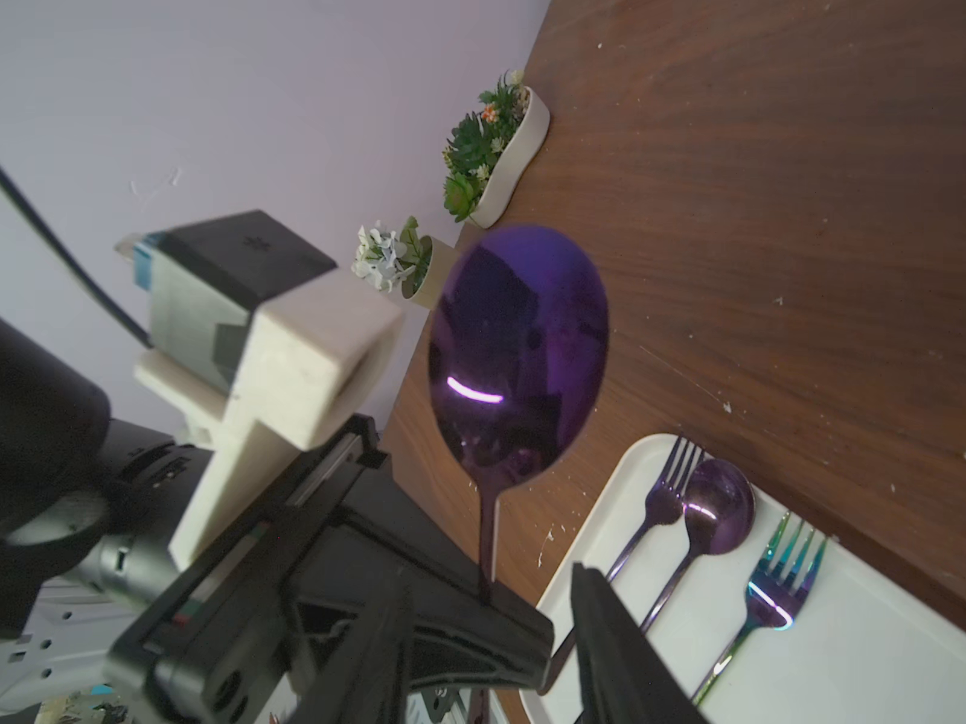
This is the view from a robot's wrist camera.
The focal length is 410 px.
Q1. lateral/vertical alignment correction for the blue fork at (776, 599)
I need it in mm. Format: JSON Positive means right and up.
A1. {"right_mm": 151, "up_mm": -100}

Q2. What is the remaining forward travel for the fingers to reach the purple fork at (663, 499)? I need it in mm. Format: JSON
A2. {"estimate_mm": 133}

Q3. Should the end effector go left or right so it's aligned with the purple fork at (663, 499)? Format: JSON
A3. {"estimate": "right"}

Q4. Could you estimate how far the blue fork at (776, 599) is from the camera? I need it in mm. Format: JSON
A4. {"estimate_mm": 202}

